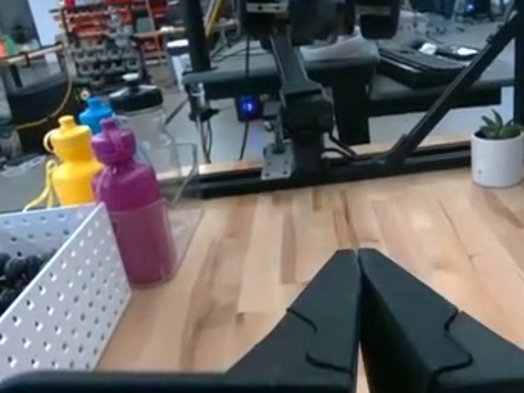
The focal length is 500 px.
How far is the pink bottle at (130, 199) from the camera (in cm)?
58.3
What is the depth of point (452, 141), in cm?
89.6
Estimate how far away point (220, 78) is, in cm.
114.4
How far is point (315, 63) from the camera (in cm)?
109.0
